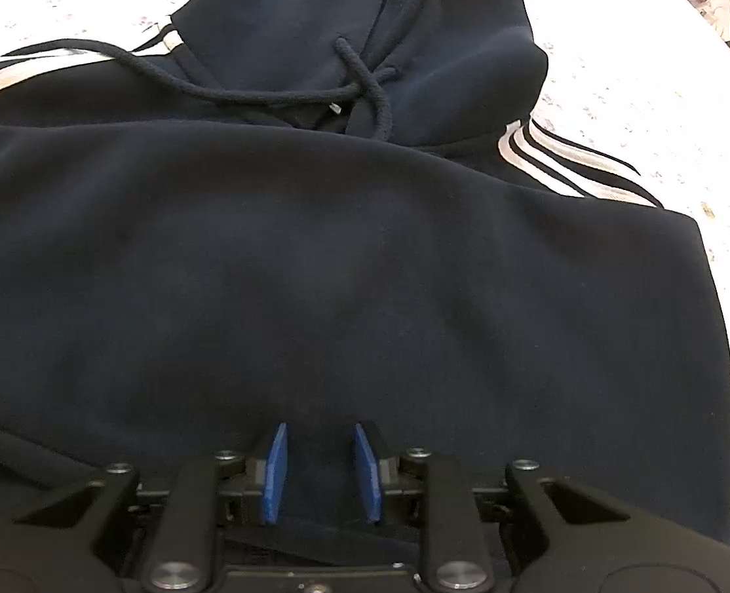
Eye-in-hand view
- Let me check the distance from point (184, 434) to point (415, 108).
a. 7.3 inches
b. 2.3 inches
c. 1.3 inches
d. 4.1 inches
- a. 7.3 inches
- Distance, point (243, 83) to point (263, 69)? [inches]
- 0.6 inches
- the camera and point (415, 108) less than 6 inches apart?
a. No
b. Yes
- a. No
